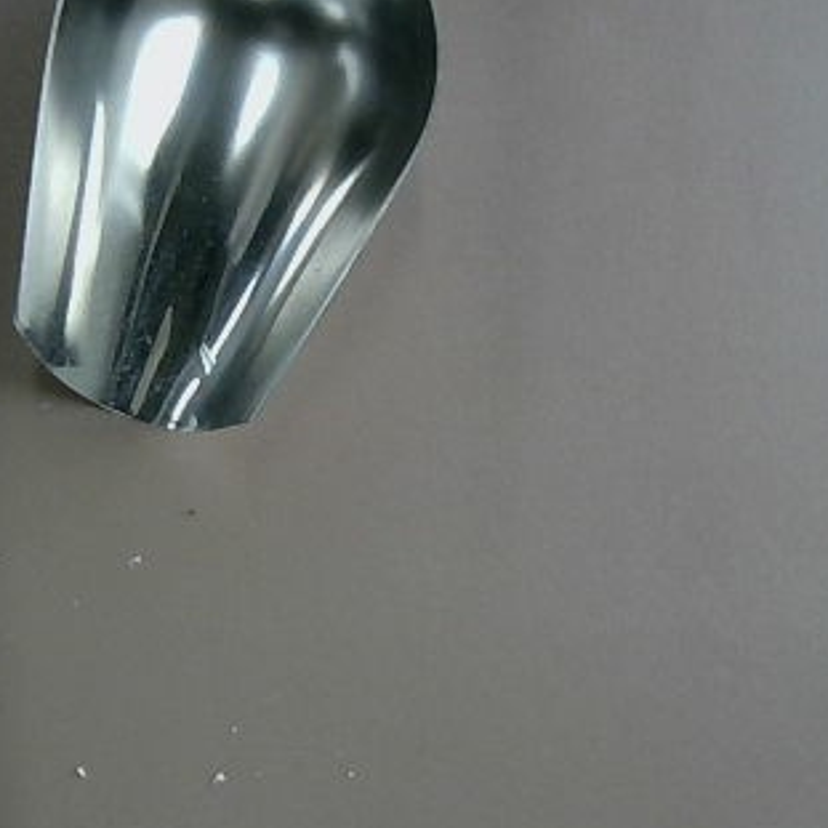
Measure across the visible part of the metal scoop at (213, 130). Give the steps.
Physical size ≈ 9.5 cm
Edge pixels: (40, 108), (410, 156)
Size in the image = sqrt((410 - 40)^2 + (156 - 108)^2) = 373 px
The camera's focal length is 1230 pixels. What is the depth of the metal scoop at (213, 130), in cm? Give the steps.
Distance from the camera = focal length * physical size / size in the image = 1230 * 9.5 / 373 = 31.3 cm
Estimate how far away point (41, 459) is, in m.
0.35
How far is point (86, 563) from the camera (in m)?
0.35
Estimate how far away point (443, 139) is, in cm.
35.6
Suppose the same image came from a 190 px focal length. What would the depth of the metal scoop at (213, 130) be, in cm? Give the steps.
Distance from the camera = focal length * physical size / size in the image = 190 * 9.5 / 373 = 4.8 cm
